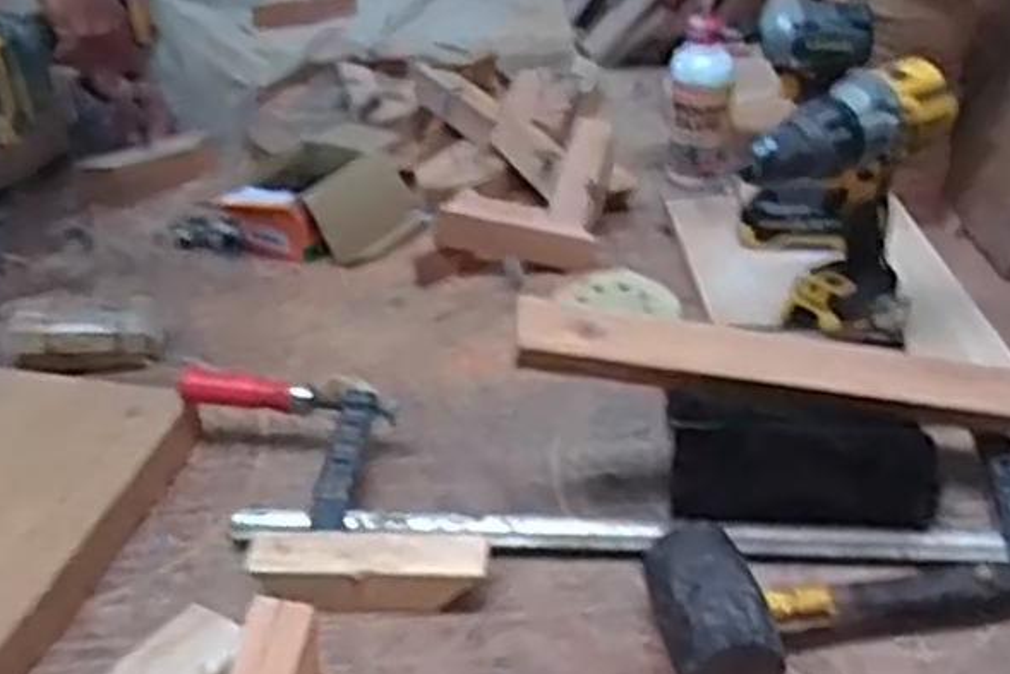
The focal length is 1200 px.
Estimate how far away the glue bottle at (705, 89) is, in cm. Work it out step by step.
Edges: (701, 14), (701, 186)
Real size ~ 18.9 cm
Size in the image = 186 - 14 = 172 px
Distance = focal length * real size / size in the image = 1200 * 18.9 / 172 = 131.9 cm
